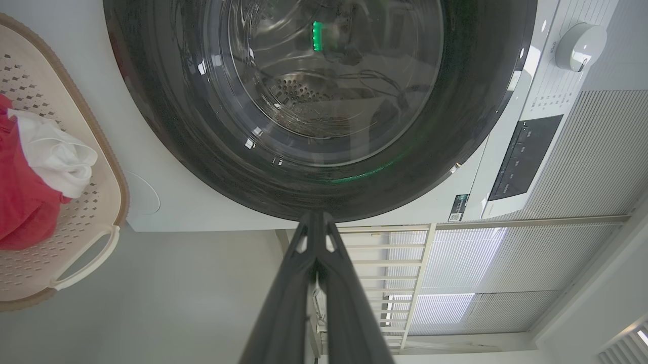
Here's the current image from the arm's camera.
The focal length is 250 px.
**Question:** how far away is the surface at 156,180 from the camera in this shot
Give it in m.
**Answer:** 0.437 meters.

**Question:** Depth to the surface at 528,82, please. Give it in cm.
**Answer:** About 34.8 centimeters from the camera.

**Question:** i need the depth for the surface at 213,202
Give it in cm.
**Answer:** Roughly 46.5 centimeters.

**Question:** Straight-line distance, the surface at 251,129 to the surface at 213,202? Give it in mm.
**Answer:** Around 171 millimeters, point to point.

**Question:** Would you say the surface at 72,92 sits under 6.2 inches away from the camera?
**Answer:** No

